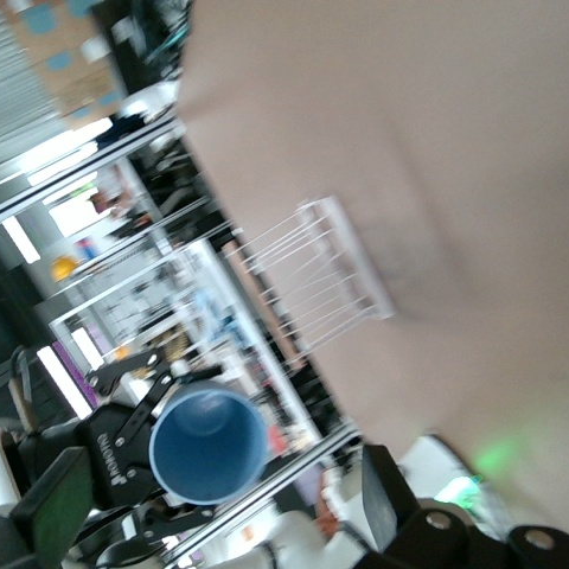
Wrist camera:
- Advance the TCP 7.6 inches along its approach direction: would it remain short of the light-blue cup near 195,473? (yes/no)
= no
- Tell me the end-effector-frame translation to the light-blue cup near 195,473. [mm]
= left 30, down 84 and forward 139
